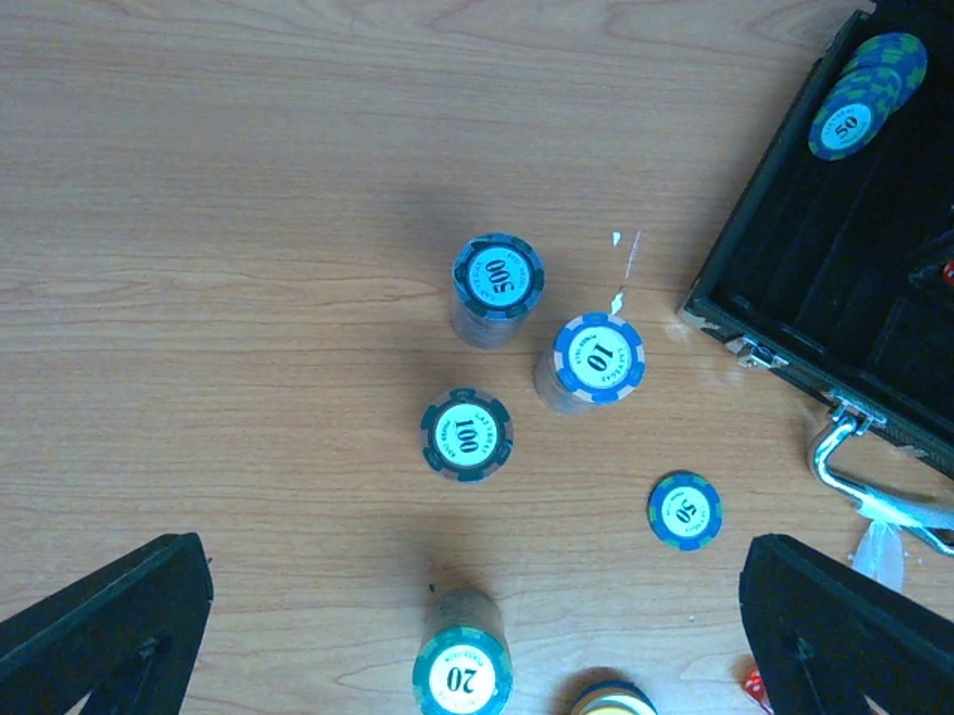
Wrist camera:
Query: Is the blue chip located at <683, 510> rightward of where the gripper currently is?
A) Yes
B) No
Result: A
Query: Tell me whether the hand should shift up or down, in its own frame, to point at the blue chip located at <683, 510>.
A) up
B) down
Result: B
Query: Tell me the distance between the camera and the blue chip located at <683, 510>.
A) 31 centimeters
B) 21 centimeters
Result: A
